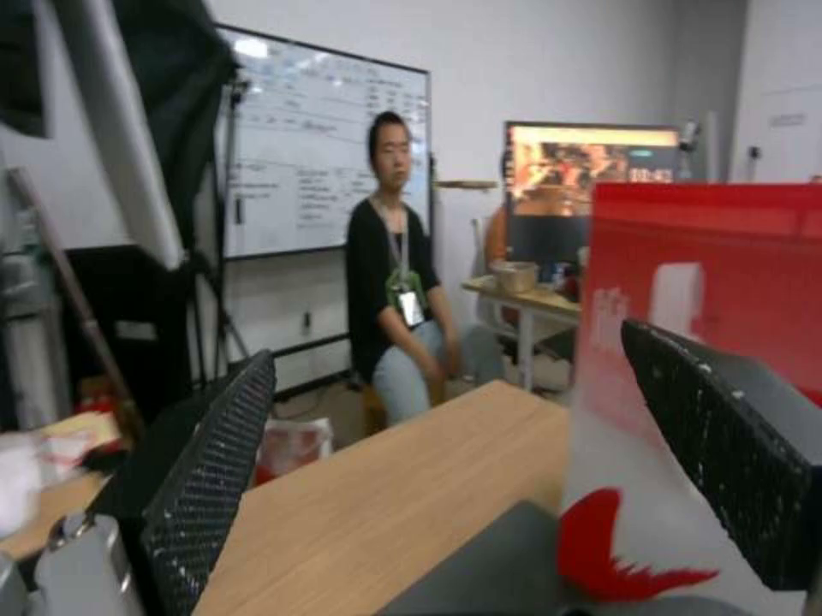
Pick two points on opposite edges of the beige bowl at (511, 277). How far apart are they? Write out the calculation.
Actual size ~ 15.4 cm
Opposite edges: (496, 277), (537, 277)
Size in the image = 537 - 496 = 41 px
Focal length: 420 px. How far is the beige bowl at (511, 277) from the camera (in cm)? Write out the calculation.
Depth = focal length * actual size / size in the image = 420 * 15.4 / 41 = 157.8 cm
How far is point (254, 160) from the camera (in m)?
2.165
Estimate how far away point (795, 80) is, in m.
4.001
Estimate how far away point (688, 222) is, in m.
0.296
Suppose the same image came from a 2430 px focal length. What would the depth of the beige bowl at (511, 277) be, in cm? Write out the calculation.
Depth = focal length * actual size / size in the image = 2430 * 15.4 / 41 = 912.7 cm
